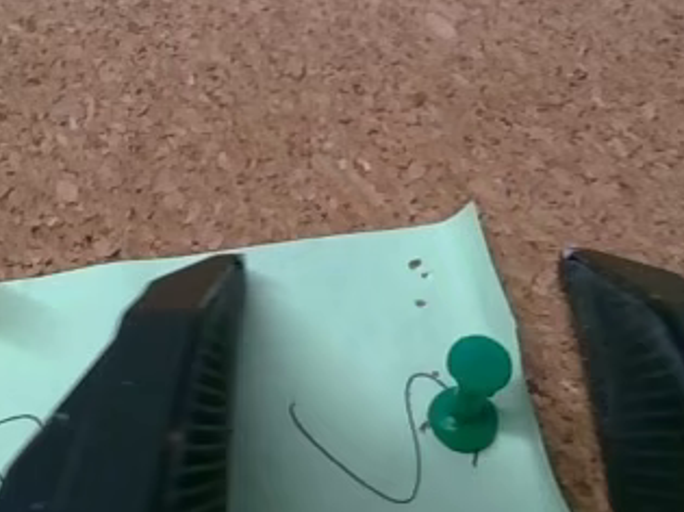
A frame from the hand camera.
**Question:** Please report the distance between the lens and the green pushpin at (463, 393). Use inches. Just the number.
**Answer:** 3.6

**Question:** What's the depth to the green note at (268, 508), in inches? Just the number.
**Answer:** 3.6

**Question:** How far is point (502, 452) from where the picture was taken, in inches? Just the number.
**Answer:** 3.8

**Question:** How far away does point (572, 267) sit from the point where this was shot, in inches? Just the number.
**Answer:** 4.2

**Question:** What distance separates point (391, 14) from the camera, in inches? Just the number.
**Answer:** 5.5

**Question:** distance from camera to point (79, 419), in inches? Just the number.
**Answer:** 3.0

